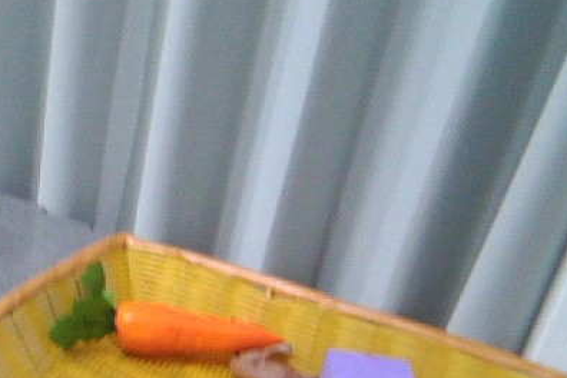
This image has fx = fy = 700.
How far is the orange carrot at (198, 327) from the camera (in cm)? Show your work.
Physical size ~ 12.3 cm
Opposite edges: (116, 327), (265, 327)
Apparent size = 265 - 116 = 149 px
Depth = focal length * physical size / apparent size = 700 * 12.3 / 149 = 57.8 cm
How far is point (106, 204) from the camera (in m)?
0.862
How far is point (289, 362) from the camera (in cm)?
58.6
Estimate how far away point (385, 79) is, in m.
0.701
